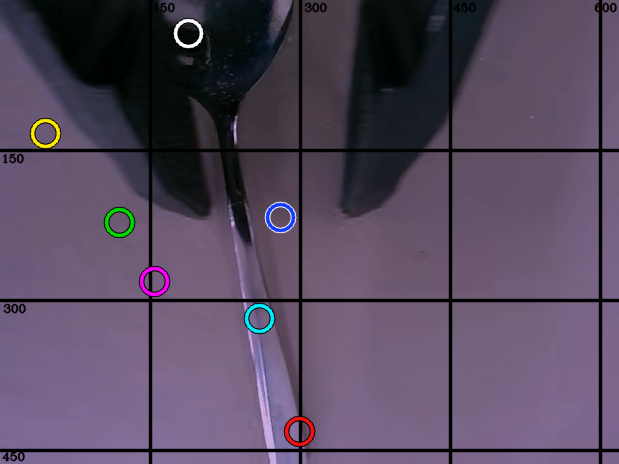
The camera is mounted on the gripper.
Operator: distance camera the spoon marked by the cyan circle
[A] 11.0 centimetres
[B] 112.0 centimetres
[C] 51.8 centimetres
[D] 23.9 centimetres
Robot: A
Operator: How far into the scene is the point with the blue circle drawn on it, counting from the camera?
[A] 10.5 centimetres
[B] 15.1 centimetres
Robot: A
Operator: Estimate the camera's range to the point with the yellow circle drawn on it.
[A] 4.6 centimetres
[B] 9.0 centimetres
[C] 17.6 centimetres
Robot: B
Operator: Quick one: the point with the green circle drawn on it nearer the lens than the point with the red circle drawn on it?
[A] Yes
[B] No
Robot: A
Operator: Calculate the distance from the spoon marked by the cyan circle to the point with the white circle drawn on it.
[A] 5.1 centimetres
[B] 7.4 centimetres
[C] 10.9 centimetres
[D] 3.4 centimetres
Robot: B
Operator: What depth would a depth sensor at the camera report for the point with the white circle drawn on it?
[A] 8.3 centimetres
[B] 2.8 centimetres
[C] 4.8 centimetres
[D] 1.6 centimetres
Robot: A
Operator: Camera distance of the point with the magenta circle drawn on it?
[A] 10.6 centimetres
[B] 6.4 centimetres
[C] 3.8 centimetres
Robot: A
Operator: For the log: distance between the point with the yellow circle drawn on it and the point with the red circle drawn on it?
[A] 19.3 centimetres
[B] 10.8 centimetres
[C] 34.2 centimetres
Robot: B
